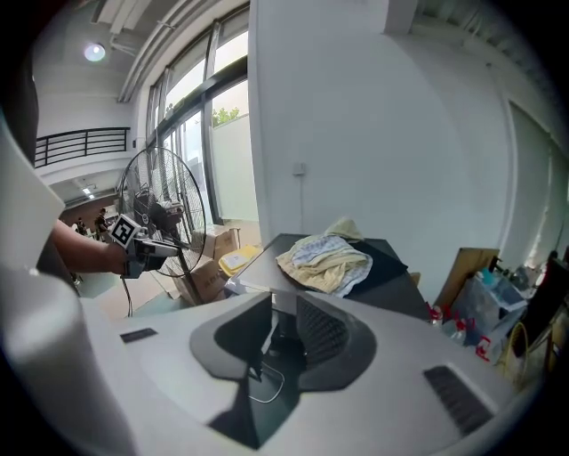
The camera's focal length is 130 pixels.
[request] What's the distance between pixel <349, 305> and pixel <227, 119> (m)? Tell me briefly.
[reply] Straight-line distance, pixel <349, 305> to pixel <227, 119>: 2.026 metres.
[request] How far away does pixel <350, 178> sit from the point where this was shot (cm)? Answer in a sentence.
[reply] From the viewpoint of this photo, pixel <350, 178> is 80.6 centimetres away.
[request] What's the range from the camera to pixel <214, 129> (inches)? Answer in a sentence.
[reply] The z-distance from the camera to pixel <214, 129> is 57.6 inches.
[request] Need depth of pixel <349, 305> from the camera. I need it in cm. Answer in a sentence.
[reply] The range from the camera to pixel <349, 305> is 7.7 centimetres.
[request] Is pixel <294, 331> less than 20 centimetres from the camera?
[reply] no
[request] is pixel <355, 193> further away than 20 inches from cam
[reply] yes
